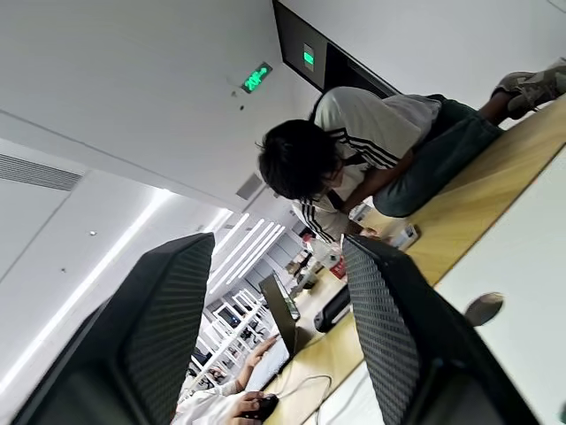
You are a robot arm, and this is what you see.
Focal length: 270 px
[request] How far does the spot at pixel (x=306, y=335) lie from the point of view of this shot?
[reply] 0.834 meters
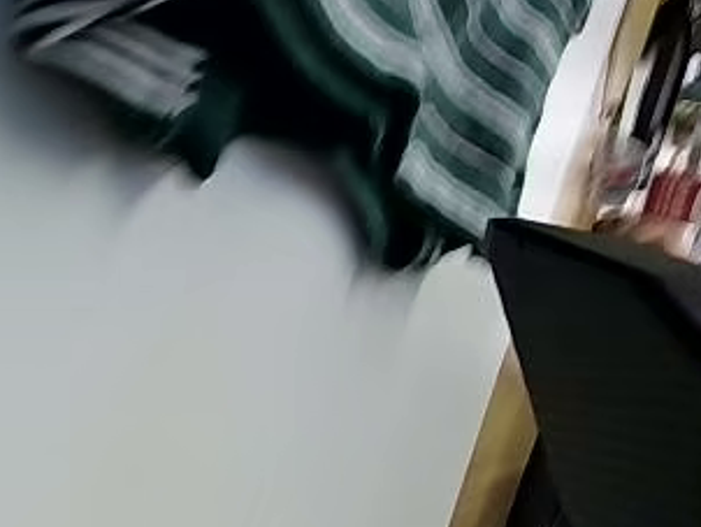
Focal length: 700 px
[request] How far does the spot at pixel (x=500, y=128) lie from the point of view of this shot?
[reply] 0.298 meters
